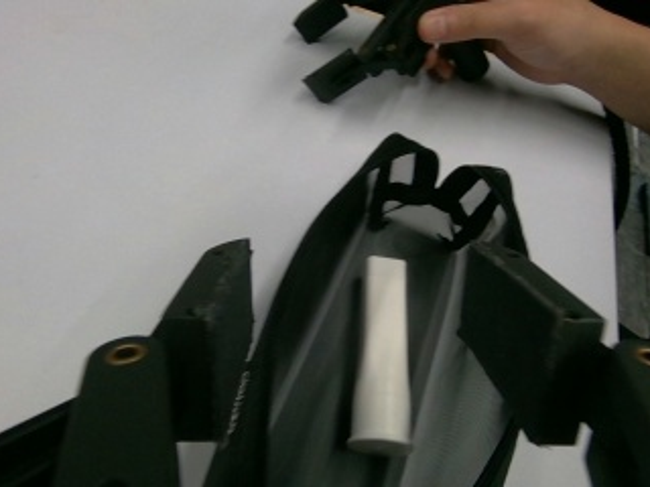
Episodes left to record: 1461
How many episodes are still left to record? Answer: 1461 episodes
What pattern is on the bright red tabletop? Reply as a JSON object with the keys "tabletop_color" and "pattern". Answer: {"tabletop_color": "white, not bright red", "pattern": "none, it is plain"}
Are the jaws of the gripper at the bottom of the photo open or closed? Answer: Wide open
Point column 281, row 94 is it farther from camera than the white cylinder @ column 382, row 352? Answer: yep
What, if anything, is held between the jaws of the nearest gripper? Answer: The nearest gripper isn't holding anything between its jaws.
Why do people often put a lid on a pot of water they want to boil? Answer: A lid traps heat and steam, so the water boils sooner.
